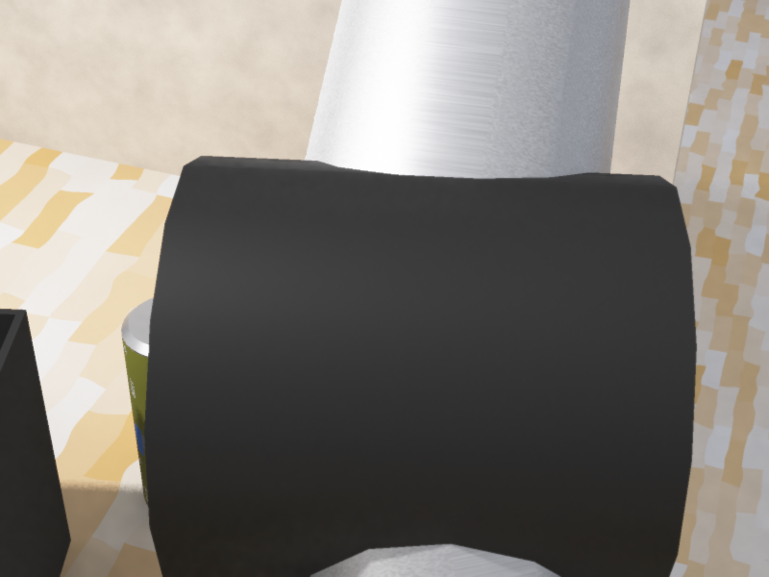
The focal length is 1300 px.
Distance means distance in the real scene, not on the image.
direct distance pixel (44, 554)–pixel (165, 17): 43.6 cm
pixel (378, 52) z-depth: 24.8 cm
distance from camera to pixel (63, 537): 72.7 cm
pixel (216, 363) camera depth: 20.8 cm
deeper of pixel (50, 377) and pixel (364, 32): pixel (50, 377)
pixel (165, 17) camera range: 95.9 cm
depth reading for pixel (44, 554): 69.0 cm
